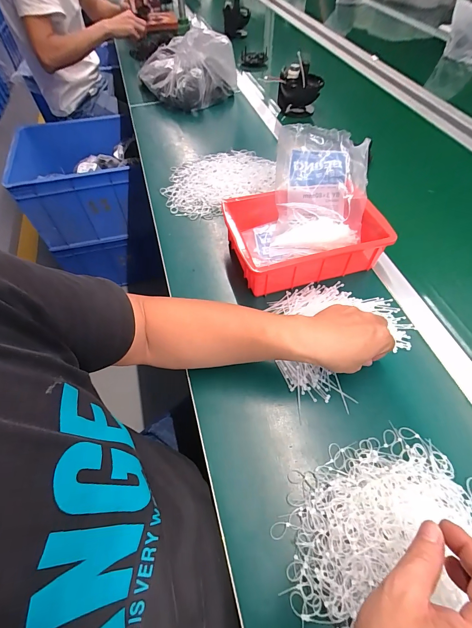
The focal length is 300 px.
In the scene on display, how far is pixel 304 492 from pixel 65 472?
0.26 meters

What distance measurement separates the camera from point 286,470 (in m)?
0.35

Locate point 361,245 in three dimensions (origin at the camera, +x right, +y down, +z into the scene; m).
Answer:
(0.189, -0.104, 0.459)

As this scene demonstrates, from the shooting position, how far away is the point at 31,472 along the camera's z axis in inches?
6.52

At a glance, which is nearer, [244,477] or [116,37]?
[244,477]

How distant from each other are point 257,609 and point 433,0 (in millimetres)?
2688

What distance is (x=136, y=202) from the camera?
44.62 inches

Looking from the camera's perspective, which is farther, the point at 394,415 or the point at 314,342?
the point at 394,415

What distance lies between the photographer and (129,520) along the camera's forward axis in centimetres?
22.1

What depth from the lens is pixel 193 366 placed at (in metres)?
0.39

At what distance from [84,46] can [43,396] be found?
1.45 meters

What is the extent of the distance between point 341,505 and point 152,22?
1895 millimetres

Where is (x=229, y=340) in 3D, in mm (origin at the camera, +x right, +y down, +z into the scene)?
(-8, 31, 350)

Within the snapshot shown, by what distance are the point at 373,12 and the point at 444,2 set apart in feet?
1.23

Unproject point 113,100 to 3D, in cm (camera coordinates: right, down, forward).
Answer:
(-54.7, -95.7, 135.3)

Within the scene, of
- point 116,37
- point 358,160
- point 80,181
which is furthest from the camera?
point 116,37

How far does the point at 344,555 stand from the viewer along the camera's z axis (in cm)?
29.2

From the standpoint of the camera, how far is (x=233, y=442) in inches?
14.40

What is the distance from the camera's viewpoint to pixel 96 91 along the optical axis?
134.2cm

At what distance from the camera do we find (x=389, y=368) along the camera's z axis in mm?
425

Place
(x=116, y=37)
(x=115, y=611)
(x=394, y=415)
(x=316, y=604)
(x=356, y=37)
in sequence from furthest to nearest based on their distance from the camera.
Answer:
1. (x=356, y=37)
2. (x=116, y=37)
3. (x=394, y=415)
4. (x=316, y=604)
5. (x=115, y=611)

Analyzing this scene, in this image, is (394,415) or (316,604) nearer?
(316,604)

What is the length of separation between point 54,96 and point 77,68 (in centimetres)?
15.4
